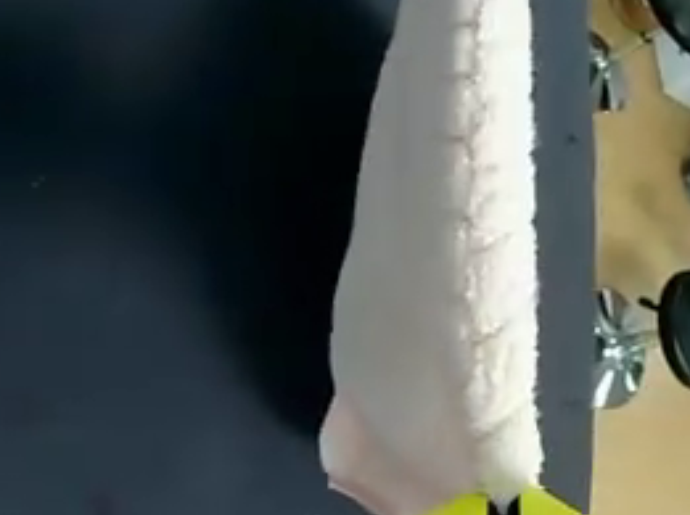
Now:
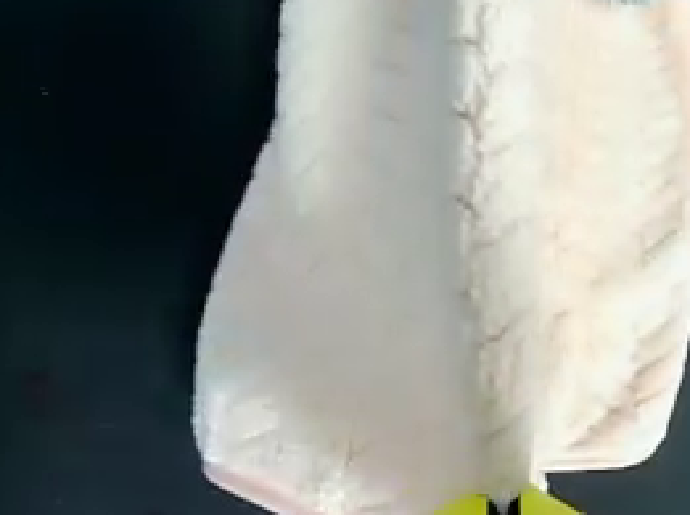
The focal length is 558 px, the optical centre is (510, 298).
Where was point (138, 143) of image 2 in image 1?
[104, 240]
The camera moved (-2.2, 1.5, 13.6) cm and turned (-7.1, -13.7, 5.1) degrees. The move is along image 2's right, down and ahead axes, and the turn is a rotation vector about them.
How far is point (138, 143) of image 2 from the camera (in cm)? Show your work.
Match in image 1: (104, 240)
Lens distortion: too large to triangulate
Depth ≈ 21.4 cm
